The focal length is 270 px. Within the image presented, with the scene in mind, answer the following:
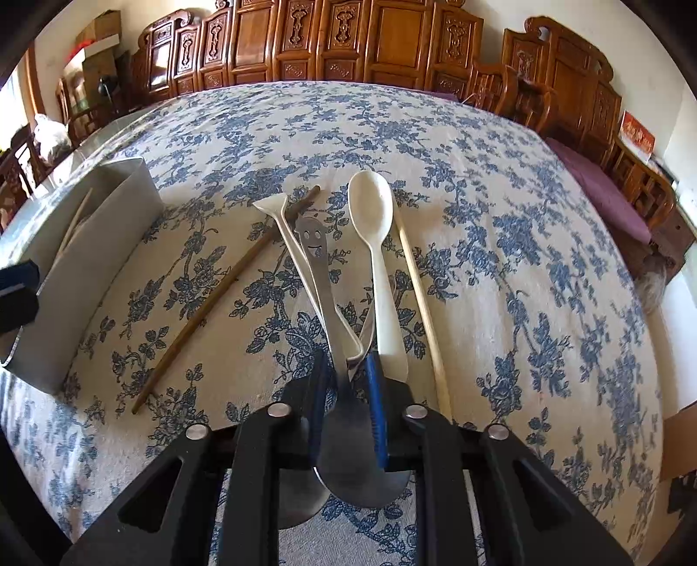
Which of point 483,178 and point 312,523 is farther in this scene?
point 483,178

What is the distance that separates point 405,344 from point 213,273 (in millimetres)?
126

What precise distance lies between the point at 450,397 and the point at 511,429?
0.04 m

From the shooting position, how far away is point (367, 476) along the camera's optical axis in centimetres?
8.3

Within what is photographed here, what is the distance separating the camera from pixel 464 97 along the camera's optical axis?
33.00 inches

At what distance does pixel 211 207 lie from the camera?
0.652 feet

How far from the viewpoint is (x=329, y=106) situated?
0.35 m

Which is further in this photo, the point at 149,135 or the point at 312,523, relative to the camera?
the point at 149,135

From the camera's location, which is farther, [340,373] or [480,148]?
[480,148]

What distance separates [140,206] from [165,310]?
0.10 meters

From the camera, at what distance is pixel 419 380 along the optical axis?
12.8 centimetres

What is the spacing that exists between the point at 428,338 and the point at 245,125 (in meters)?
0.37

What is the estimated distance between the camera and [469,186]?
232 mm

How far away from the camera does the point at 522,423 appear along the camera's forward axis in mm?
112

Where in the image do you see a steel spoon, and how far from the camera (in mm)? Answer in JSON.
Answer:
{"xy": [322, 296], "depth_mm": 140}

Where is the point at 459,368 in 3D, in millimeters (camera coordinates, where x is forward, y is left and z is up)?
(131, -61, -40)

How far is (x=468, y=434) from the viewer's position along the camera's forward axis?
0.236ft

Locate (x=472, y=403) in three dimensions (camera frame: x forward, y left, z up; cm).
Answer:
(12.1, -6.5, -5.7)
